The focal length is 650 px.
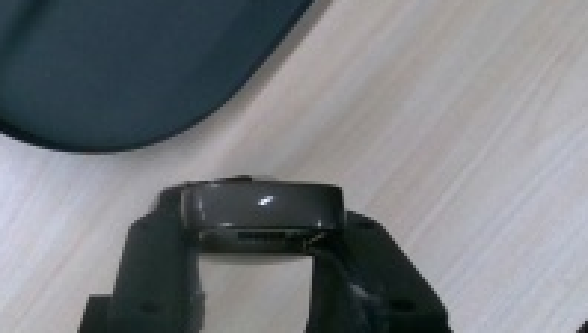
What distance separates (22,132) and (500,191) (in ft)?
0.65

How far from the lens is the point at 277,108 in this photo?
26.7 centimetres

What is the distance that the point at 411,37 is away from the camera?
27.6 cm

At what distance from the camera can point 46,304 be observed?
0.832 ft

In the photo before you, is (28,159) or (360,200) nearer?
(28,159)

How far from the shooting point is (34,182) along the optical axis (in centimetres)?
24.9

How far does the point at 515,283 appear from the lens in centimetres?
29.1

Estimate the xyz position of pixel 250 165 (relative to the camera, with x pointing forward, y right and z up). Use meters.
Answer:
(0.267, -0.018, 0.000)

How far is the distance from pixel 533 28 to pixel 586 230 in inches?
3.47

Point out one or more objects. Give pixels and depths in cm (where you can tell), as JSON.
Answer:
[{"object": "small dark watch-like gadget", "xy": [262, 209]}, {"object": "tray", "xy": [7, 117], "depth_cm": 24.6}]

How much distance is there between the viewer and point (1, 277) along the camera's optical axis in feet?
0.82

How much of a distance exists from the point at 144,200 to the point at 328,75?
90 mm

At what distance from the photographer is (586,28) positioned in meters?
0.29

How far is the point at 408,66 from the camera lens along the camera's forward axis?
276mm

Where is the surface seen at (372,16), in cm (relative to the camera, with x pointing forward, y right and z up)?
(27.2, 3.0, 5.9)

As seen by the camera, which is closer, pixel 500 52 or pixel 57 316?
pixel 57 316

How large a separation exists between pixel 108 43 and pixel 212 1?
0.145 ft
